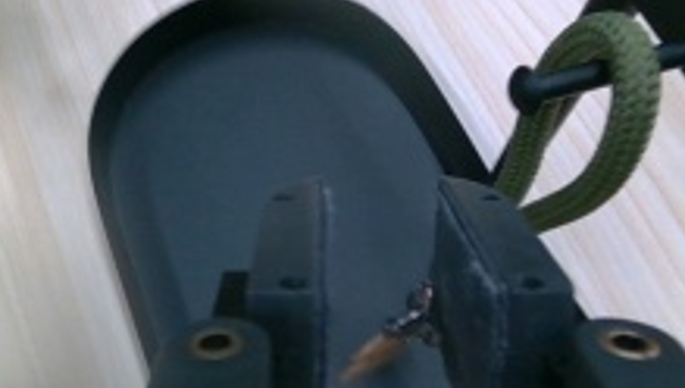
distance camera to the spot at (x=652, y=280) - 30.5 cm
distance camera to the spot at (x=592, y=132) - 33.4 cm
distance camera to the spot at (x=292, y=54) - 34.0 cm
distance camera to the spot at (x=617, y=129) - 11.9 cm
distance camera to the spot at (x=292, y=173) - 31.3 cm
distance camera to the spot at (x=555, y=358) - 7.4 cm
